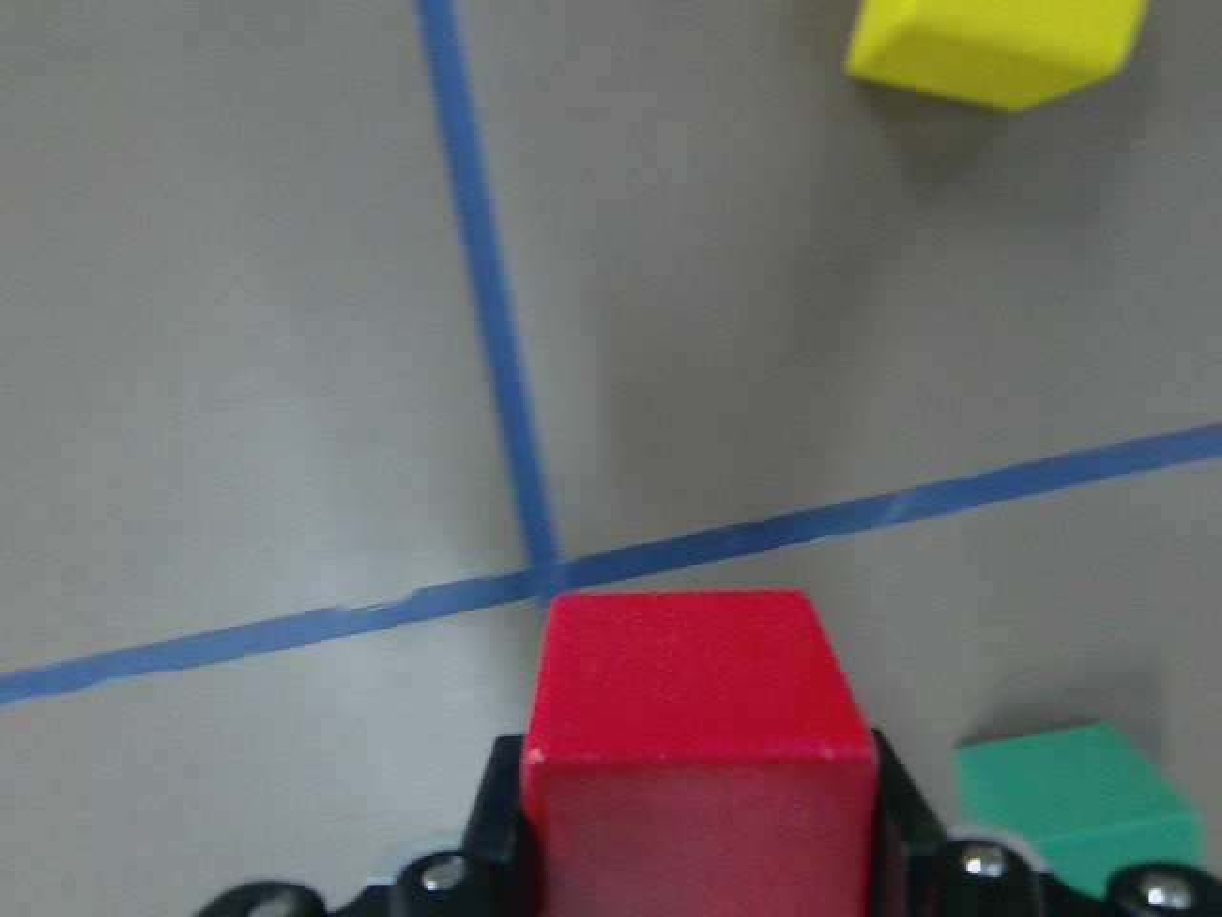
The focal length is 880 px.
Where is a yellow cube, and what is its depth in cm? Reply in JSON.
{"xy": [1012, 56], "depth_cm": 21.6}
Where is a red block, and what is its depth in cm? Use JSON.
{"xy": [701, 759], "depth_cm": 12.2}
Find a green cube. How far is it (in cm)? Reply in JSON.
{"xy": [1075, 791], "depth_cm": 26.9}
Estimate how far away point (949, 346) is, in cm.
26.8
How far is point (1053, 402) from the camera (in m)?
0.273
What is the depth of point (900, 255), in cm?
26.2
